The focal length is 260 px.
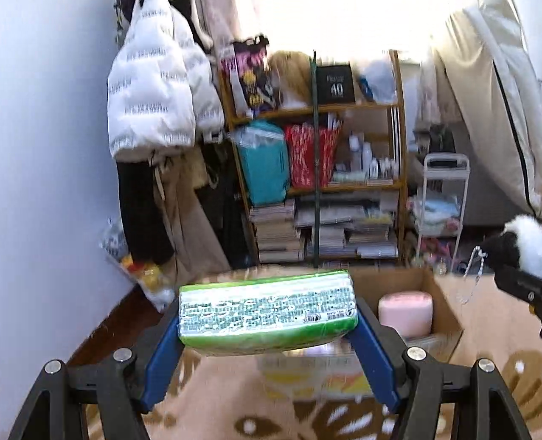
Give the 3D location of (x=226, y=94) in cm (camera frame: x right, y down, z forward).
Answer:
(-17.2, -49.6, 93.9)

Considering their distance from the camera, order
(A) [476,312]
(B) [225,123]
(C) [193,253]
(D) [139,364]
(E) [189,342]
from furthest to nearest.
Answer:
(C) [193,253], (B) [225,123], (A) [476,312], (E) [189,342], (D) [139,364]

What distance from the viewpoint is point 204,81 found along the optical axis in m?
0.821

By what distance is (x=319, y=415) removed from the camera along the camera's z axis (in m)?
0.268

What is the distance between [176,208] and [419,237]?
98.3 centimetres

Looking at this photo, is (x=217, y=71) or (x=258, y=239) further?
(x=258, y=239)

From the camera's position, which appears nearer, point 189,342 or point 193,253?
point 189,342

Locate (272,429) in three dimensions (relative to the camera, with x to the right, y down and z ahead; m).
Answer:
(0.003, 0.265, 0.255)

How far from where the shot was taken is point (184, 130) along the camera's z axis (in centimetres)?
75.3

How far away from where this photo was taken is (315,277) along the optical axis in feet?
0.353

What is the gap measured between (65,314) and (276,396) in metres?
1.027

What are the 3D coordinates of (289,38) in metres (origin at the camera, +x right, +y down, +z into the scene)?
(0.080, -0.799, 0.949)

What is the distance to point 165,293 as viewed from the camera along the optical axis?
112.1 cm

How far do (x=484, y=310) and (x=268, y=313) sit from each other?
1.617 ft

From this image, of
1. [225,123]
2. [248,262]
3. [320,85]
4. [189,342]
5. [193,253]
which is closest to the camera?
[189,342]

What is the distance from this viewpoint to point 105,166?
3.340ft

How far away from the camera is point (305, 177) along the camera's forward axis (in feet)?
3.399

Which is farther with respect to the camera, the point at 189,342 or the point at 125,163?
the point at 125,163

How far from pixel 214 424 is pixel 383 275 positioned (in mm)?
323

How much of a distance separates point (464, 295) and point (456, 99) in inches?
36.21

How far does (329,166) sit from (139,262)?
2.904 ft

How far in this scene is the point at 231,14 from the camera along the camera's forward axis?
0.945 metres

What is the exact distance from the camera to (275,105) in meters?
1.009
